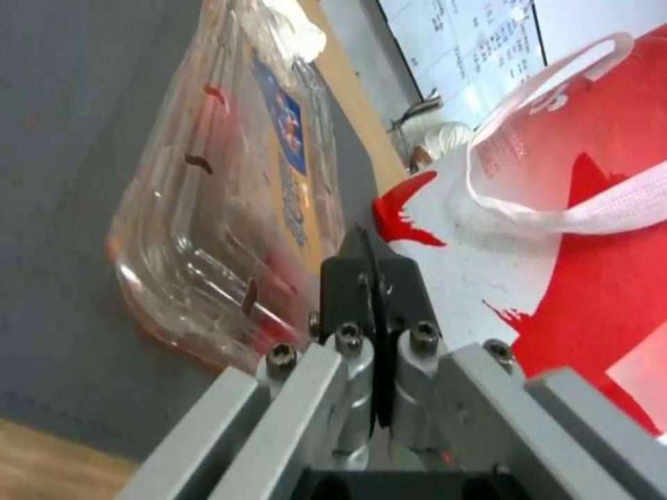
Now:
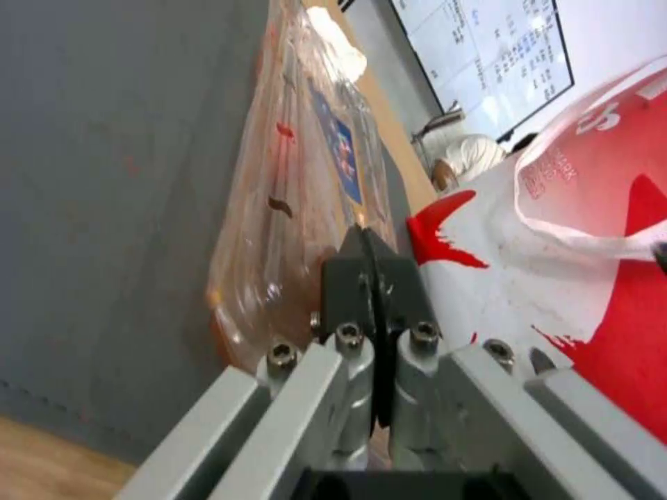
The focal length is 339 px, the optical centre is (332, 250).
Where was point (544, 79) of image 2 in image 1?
[520, 69]
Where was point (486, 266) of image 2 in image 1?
[443, 244]
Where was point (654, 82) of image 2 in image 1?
[599, 64]
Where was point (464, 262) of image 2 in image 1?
[424, 241]
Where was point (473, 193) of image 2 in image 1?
[434, 174]
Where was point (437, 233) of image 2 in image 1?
[400, 213]
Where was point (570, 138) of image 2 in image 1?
[523, 119]
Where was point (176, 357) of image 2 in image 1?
[89, 319]
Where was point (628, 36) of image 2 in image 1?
[599, 29]
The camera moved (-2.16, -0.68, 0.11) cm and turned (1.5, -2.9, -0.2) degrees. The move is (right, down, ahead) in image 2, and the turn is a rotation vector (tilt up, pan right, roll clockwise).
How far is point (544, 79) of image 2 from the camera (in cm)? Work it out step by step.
In image 1: (520, 69)
Lens distortion: small, but non-square pixels can throw off triangulation
Estimated depth ≈ 271.6 cm
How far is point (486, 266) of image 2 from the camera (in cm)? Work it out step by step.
In image 1: (443, 244)
Lens distortion: small
With the camera's turn undone = (443, 244) rotated by (-1.5, 2.9, 0.2) degrees = (462, 253)
Disparity in x = 462 − 486 = -24 px
Pixels from centre = 462 − 332 = 130 px
Depth = (focal length × move right − pixels from centre × move ahead) / disparity = (339 × (-2.16) − 130 × 0.11) / (-24) = (-732.24 − 14.3) / (-24) = -746.54 / (-24) = 31.1 cm
